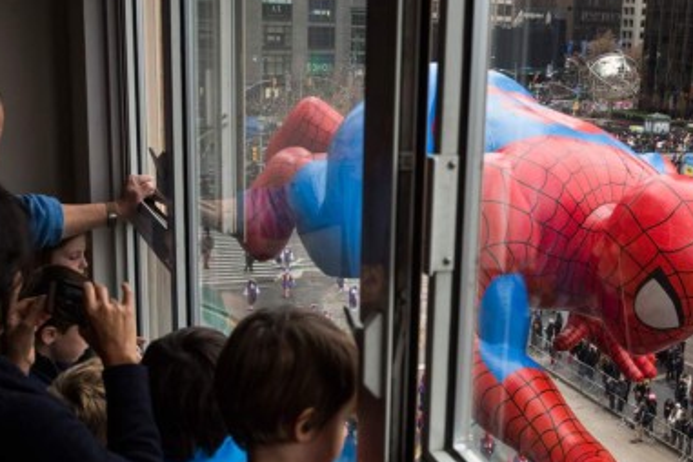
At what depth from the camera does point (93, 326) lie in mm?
1261

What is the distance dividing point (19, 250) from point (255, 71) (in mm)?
940

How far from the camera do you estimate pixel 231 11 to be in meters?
1.98

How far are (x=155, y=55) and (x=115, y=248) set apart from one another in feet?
2.09

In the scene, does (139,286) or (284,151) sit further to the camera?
(139,286)

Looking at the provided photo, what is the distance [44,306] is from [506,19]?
2.39ft

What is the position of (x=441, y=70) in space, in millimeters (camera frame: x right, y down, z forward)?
(108, -182, 1066)

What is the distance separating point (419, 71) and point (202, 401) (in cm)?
57

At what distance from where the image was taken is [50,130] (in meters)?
3.10

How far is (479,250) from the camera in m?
1.10

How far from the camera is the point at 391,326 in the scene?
3.66 feet

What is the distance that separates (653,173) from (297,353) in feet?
1.47

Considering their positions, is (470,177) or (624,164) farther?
(470,177)

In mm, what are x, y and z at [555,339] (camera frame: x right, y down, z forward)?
(230, 119, 1013)

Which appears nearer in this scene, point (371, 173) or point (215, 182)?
point (371, 173)

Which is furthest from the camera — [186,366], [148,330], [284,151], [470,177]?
[148,330]

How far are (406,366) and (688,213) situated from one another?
0.44m

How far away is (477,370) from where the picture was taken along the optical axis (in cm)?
112

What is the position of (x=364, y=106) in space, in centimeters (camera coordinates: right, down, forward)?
(2, -16, 119)

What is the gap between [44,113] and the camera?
309cm

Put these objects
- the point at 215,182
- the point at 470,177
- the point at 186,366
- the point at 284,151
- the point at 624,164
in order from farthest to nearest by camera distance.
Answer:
1. the point at 215,182
2. the point at 284,151
3. the point at 186,366
4. the point at 470,177
5. the point at 624,164

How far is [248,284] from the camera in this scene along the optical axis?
1.97 meters

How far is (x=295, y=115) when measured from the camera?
5.34 ft
